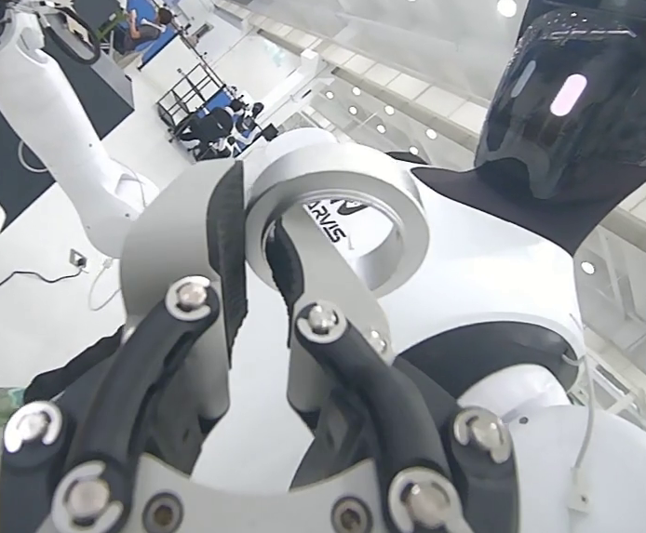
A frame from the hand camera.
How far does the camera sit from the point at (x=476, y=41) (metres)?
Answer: 5.62
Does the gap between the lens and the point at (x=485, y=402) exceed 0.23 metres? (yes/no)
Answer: Yes.
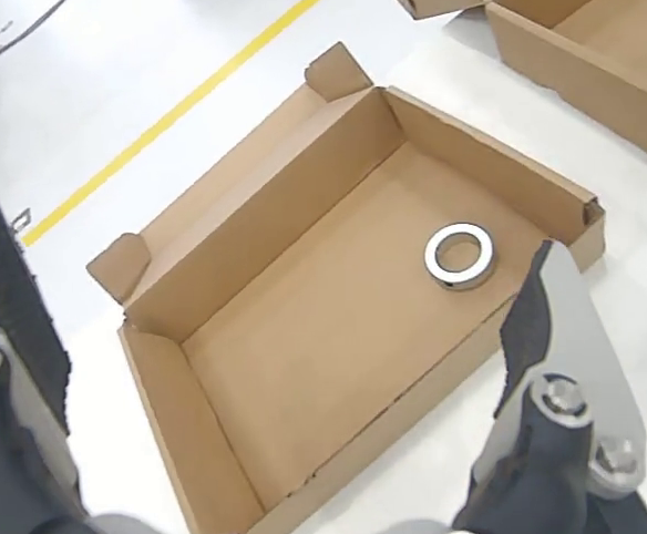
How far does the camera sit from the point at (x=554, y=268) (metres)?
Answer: 0.11
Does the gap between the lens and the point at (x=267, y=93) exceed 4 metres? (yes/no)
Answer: No.
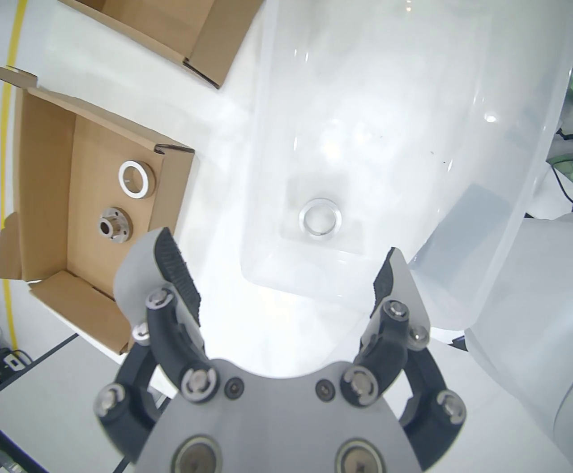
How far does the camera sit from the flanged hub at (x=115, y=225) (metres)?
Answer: 0.31
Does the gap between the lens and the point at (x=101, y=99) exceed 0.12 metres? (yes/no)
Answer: Yes.
